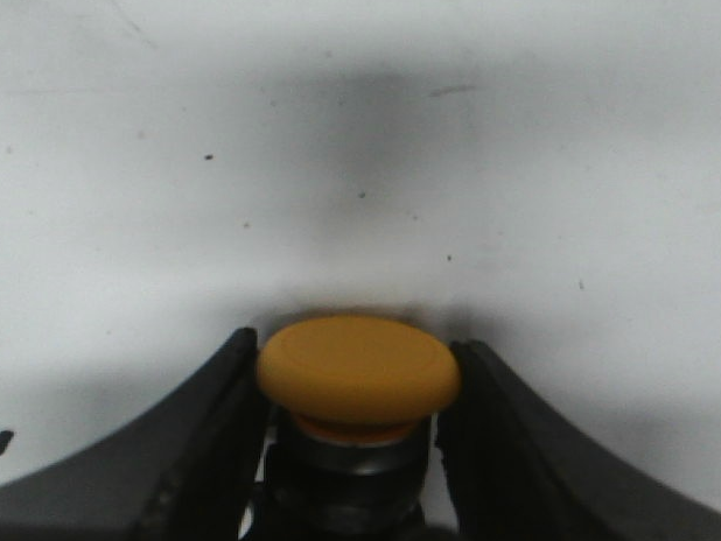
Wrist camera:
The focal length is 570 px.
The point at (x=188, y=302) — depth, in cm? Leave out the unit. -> 12.2
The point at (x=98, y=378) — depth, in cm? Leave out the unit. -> 12.3
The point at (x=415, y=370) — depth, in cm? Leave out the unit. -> 10.0
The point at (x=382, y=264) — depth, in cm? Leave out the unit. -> 12.2
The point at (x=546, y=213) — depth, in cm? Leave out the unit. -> 12.2
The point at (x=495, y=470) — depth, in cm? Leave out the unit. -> 9.2
